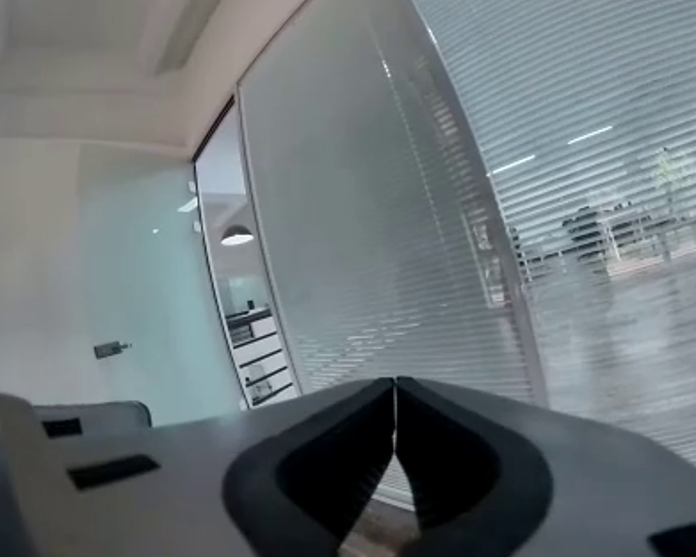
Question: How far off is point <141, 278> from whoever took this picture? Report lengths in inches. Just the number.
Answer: 73.3

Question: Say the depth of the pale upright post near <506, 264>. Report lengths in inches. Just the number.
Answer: 24.4

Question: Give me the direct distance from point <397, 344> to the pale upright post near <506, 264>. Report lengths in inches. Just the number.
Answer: 18.6

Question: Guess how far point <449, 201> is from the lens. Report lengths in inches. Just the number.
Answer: 28.1

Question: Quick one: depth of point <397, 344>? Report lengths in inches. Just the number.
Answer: 36.6

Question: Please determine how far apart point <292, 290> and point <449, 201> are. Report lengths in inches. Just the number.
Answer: 33.5

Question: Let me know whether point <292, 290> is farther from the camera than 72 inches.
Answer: No.

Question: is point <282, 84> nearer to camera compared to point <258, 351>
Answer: Yes.

